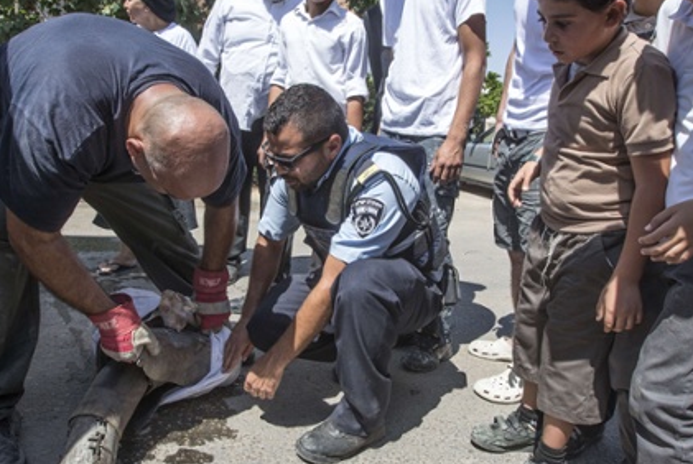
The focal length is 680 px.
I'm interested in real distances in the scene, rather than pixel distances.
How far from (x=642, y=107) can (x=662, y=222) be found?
296 millimetres

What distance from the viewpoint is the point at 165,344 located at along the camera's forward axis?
229 cm

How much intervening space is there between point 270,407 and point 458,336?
1.14m

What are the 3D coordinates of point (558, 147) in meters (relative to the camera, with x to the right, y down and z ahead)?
(0.60, -0.24, 1.89)

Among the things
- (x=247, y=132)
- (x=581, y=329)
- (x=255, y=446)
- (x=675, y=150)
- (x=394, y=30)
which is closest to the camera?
(x=675, y=150)

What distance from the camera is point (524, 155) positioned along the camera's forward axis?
2603 mm

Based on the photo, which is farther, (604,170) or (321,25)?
(321,25)

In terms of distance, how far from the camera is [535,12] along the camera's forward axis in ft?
8.51

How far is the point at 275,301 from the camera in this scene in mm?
2562

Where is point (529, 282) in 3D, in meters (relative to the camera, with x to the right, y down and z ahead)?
(0.54, 0.15, 2.00)

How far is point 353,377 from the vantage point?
7.25 ft

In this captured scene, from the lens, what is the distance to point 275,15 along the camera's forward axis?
388 centimetres

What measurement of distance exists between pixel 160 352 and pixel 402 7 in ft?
5.96

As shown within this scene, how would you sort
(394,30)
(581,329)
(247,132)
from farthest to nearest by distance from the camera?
(247,132)
(394,30)
(581,329)

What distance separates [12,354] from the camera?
7.38ft

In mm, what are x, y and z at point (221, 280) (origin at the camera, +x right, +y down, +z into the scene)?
(-468, 181, 2588)

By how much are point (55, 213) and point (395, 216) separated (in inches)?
41.5

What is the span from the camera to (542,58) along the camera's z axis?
8.43ft

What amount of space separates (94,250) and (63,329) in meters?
1.72

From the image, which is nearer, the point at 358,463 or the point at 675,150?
the point at 675,150

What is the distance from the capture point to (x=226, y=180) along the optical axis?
7.96 feet

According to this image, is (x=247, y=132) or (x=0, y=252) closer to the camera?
(x=0, y=252)

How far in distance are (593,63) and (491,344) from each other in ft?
5.37
